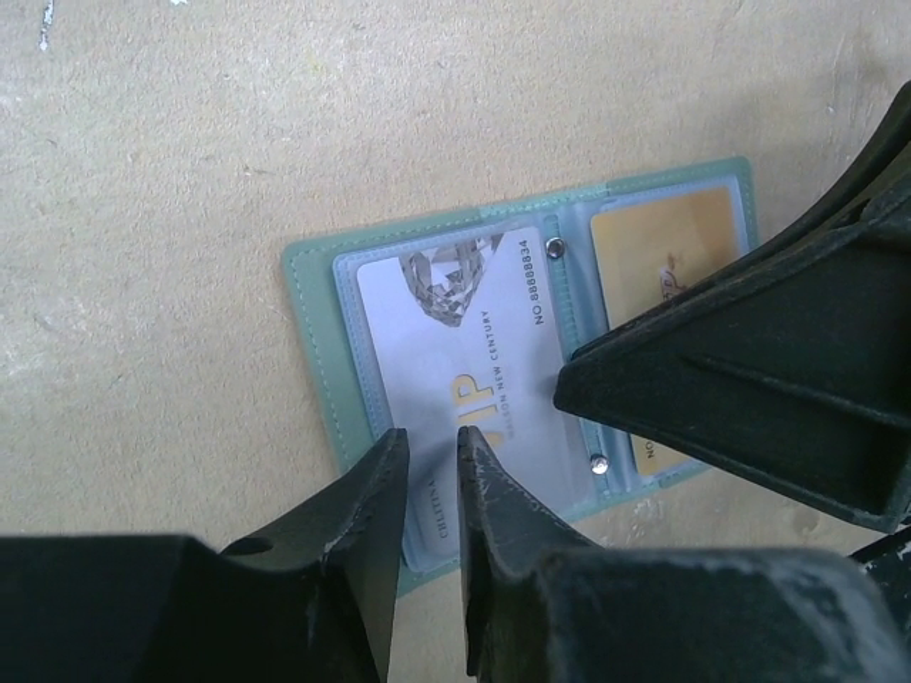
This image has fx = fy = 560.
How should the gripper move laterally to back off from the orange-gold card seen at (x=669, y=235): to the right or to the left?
left
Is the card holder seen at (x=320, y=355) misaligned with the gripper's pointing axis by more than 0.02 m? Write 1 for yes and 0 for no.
1
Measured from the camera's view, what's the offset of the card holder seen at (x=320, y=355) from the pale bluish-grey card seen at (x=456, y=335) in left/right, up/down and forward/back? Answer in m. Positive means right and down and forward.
(-0.037, 0.006, -0.006)
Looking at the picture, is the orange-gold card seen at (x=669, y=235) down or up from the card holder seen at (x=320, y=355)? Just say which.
up
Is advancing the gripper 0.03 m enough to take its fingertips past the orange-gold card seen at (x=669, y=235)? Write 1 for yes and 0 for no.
0
